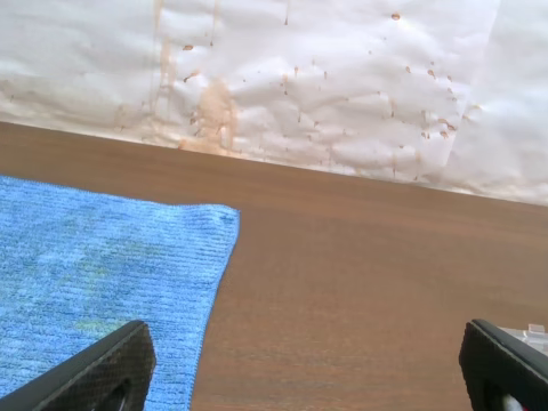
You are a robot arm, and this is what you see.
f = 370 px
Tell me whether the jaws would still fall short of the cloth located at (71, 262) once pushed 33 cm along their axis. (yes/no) No.
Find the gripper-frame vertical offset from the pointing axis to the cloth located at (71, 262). Down 12.5 cm.
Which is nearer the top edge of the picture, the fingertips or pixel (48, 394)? The fingertips.
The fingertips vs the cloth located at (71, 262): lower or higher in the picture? Lower.
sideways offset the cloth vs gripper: Left 22.5 cm.
